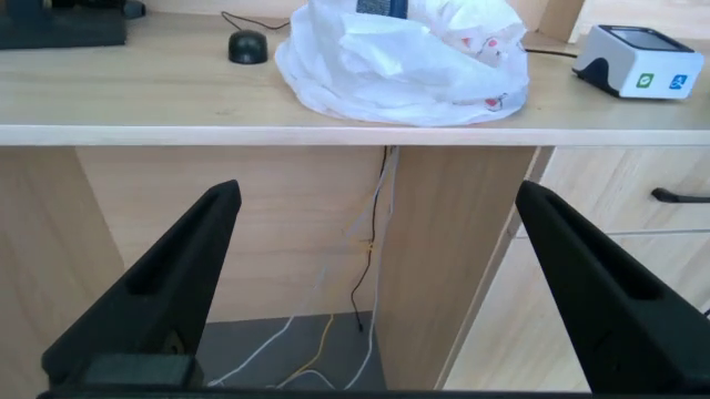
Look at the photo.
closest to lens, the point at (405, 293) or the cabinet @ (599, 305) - the cabinet @ (599, 305)
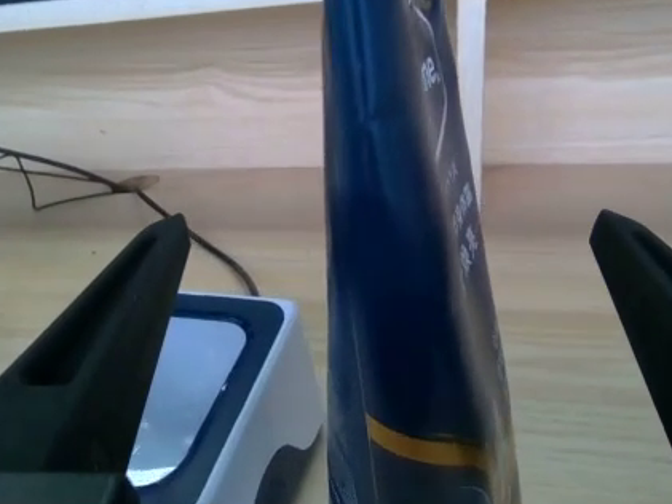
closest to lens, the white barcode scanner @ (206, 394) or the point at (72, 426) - the point at (72, 426)
